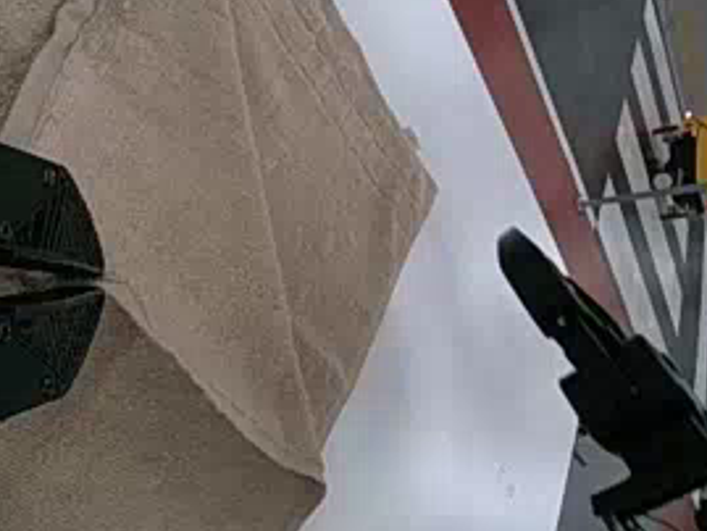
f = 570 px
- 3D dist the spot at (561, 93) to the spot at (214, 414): 3600 millimeters
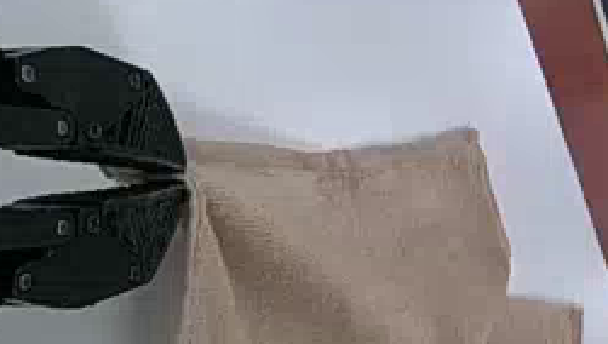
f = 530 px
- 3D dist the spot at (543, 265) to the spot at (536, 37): 1973 millimeters
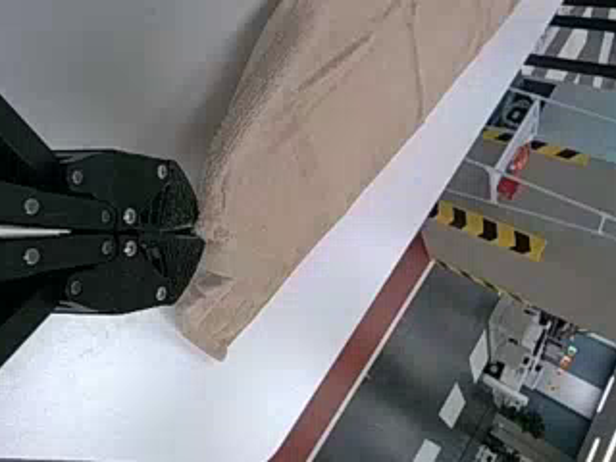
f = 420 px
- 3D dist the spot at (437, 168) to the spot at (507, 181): 1707 millimeters
